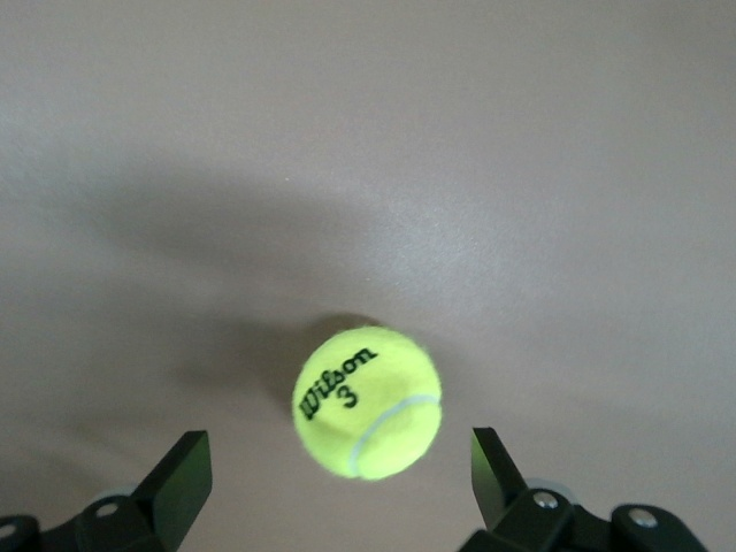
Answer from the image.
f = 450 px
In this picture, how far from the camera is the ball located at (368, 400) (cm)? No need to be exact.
18 centimetres
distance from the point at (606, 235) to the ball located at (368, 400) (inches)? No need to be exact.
6 inches
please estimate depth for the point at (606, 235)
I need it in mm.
246 millimetres
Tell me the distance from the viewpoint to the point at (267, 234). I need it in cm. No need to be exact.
23 centimetres
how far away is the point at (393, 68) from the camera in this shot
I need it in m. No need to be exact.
0.23 metres
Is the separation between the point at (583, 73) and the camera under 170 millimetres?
no
